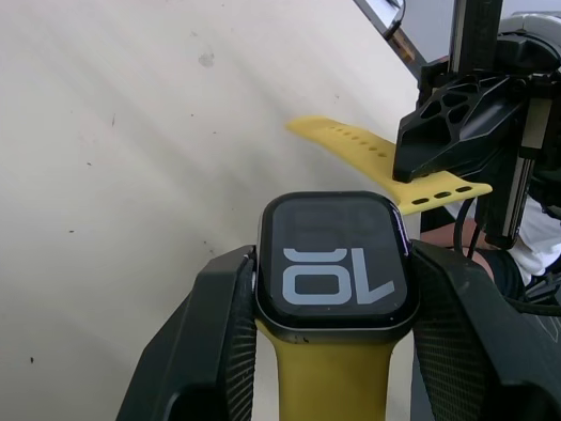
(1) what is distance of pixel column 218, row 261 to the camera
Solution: Approx. 0.09 metres
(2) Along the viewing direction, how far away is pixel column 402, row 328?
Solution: Approx. 0.08 metres
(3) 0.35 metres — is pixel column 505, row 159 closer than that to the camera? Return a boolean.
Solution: True
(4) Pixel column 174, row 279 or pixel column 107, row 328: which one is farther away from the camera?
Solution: Pixel column 174, row 279
